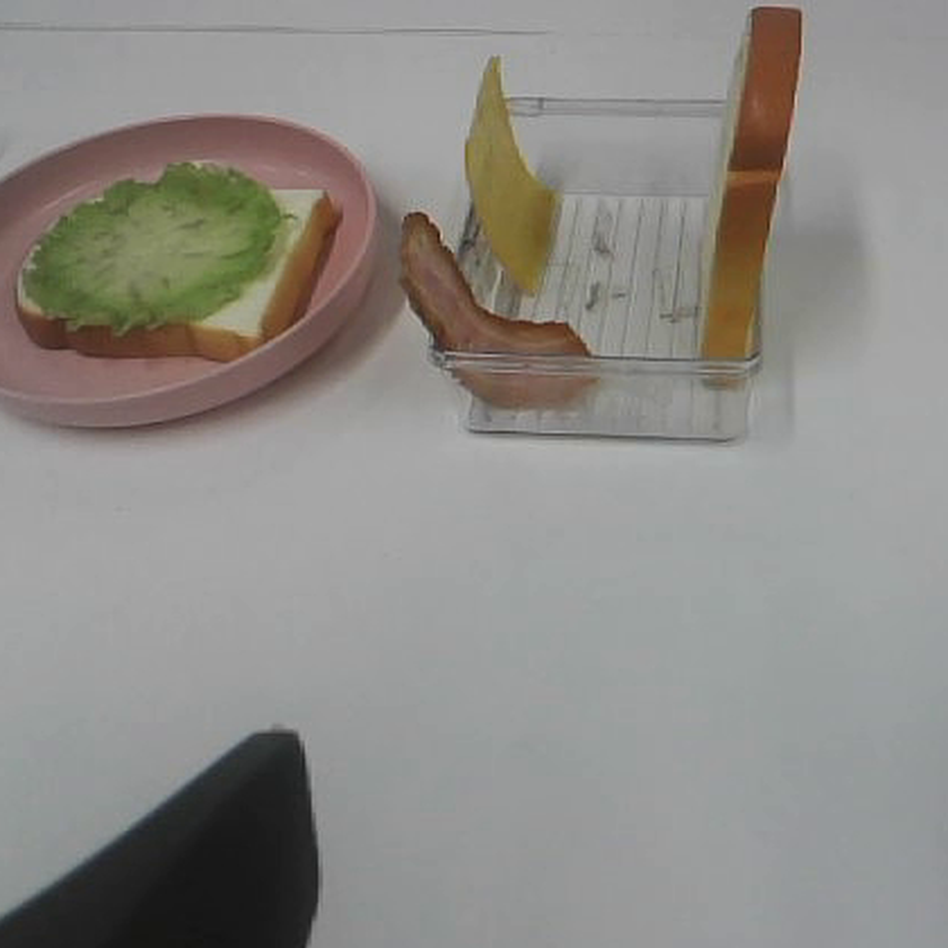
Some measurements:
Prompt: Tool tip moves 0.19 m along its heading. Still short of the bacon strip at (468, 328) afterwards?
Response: Yes.

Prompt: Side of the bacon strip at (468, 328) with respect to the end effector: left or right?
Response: left

